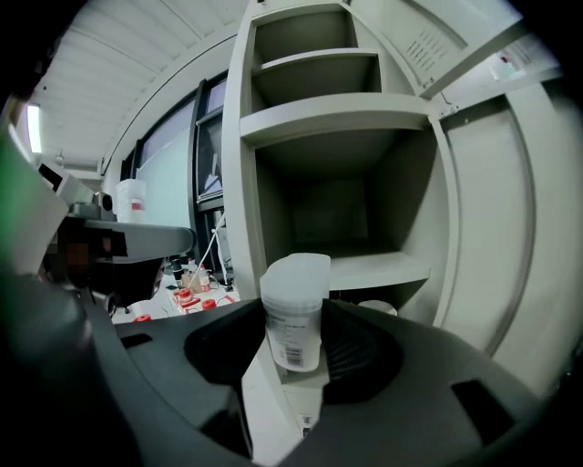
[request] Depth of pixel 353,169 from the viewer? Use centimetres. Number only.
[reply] 38.2
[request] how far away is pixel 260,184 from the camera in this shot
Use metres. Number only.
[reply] 0.260
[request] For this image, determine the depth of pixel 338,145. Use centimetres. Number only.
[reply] 23.7
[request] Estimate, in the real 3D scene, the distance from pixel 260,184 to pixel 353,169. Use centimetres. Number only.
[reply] 29.4
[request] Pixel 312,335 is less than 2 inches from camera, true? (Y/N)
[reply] N
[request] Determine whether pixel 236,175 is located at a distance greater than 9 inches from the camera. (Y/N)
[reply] N
